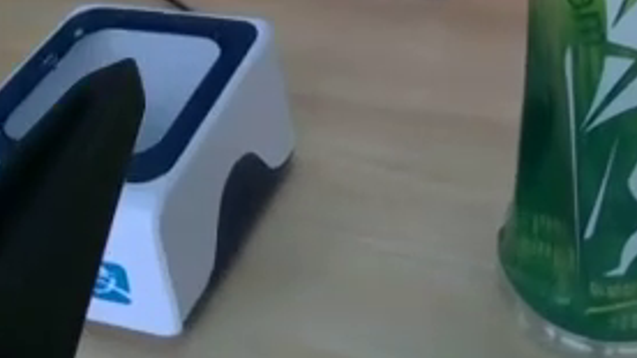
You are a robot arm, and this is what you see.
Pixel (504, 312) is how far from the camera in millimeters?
The estimated depth of pixel (504, 312) from the camera is 291 millimetres.
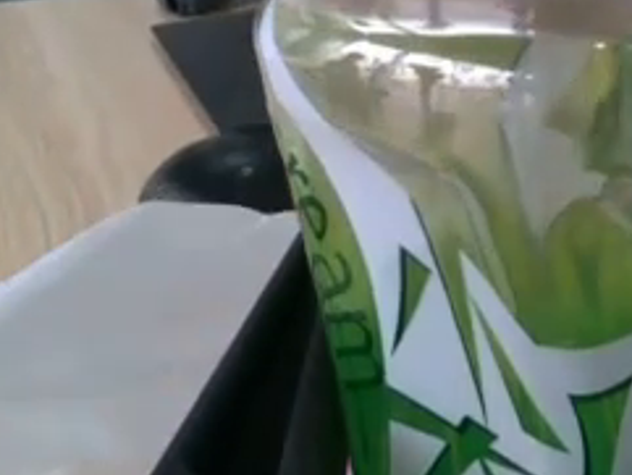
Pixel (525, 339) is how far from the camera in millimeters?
The estimated depth of pixel (525, 339) from the camera is 74 millimetres.
